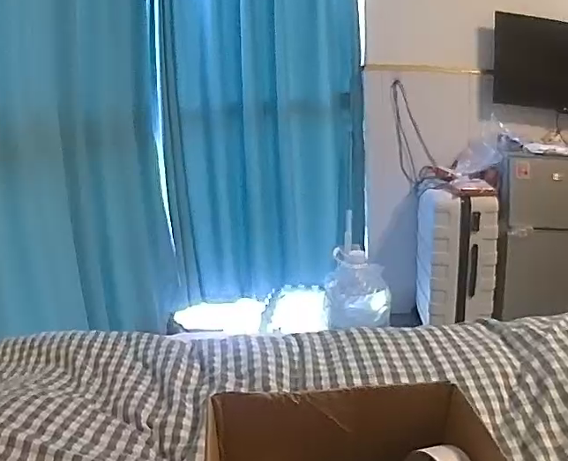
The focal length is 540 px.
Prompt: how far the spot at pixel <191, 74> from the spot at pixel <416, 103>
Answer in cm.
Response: 102.3 centimetres.

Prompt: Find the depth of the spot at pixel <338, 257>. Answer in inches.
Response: 77.9 inches.

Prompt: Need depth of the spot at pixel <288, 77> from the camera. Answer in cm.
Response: 244.2 centimetres.

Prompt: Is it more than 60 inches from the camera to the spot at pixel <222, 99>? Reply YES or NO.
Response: YES.

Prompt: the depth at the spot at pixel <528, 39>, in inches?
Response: 85.5 inches.

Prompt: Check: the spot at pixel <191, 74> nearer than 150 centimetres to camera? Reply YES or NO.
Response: NO.

